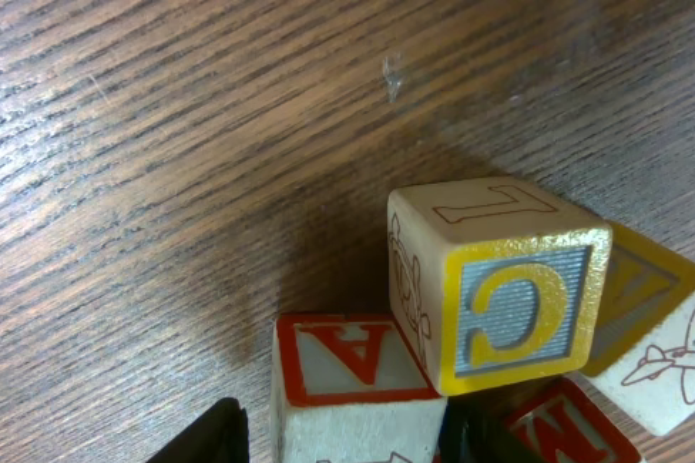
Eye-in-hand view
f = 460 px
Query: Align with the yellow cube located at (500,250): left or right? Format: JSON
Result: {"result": "right"}
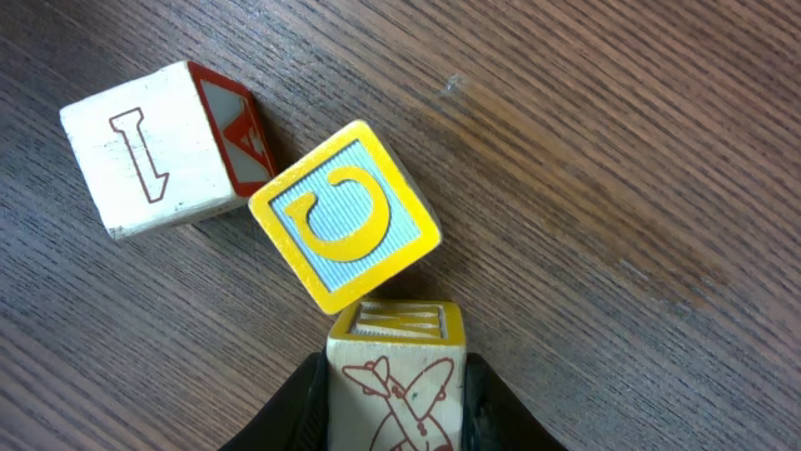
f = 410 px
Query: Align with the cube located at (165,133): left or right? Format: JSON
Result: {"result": "left"}
